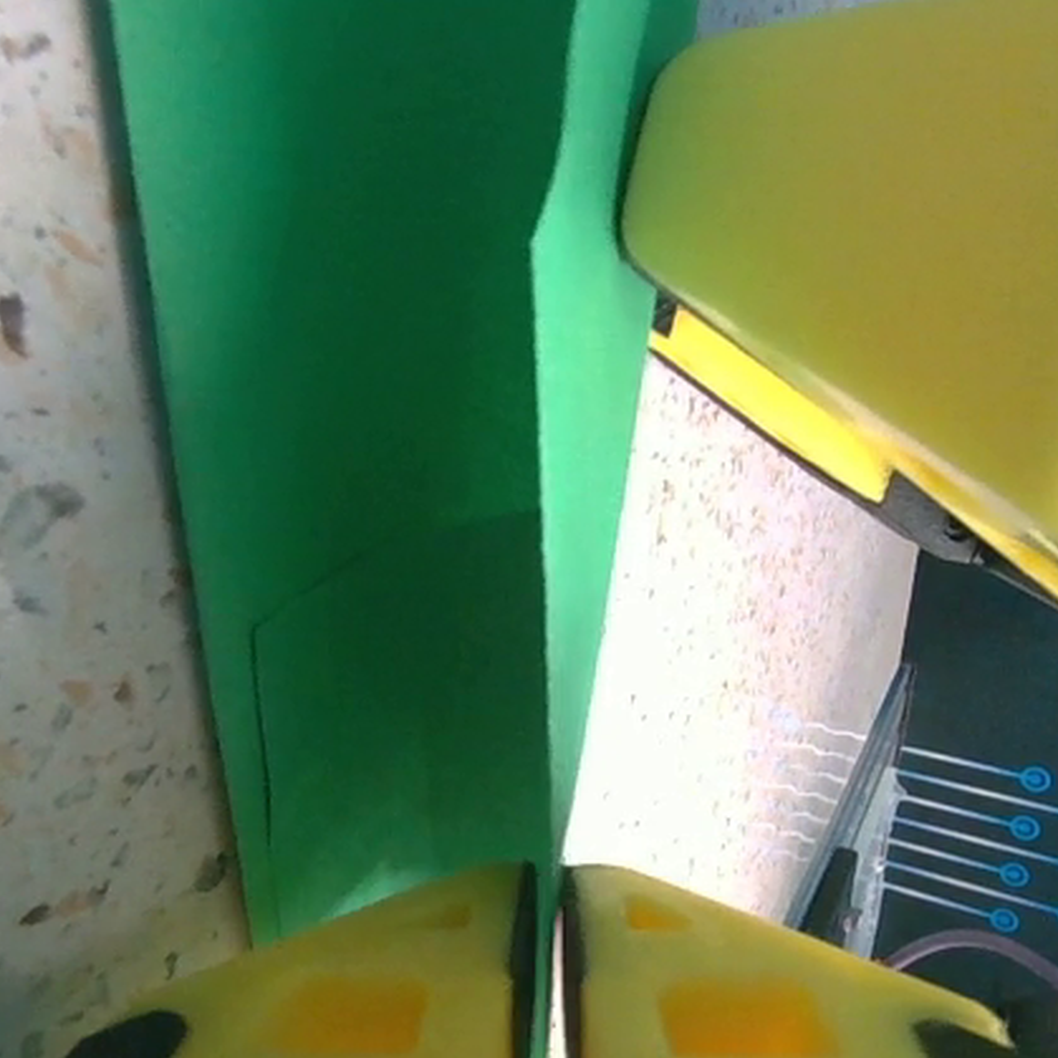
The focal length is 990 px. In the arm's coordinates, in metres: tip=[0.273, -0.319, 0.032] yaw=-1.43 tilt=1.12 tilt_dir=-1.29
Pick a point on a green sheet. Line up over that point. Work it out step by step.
Green sheet: at (420, 109)
Spot straight below the gripper: (395, 860)
Offset right in the image ≈ -0.001 m
Offset up in the image ≈ 0.070 m
Image right, in the arm's axes = (cos(yaw), sin(yaw)) = (cos(-1.43), sin(-1.43)) = (0.140, -0.990)
Image up, in the arm's axes = (-sin(yaw), cos(yaw)) = (0.990, 0.140)
Move = offset right · image right + offset up · image up = -0.001 · (0.140, -0.990) + 0.070 · (0.990, 0.140) = (0.069, 0.011) m
New position = tip + move = (0.273, -0.319) + (0.069, 0.011) = (0.342, -0.308) m
Distance to move = √(0.069² + 0.011²) = 0.070 m
Lined up before moving (within 0.02 m)? 0.070 ≥ 0.02, so no
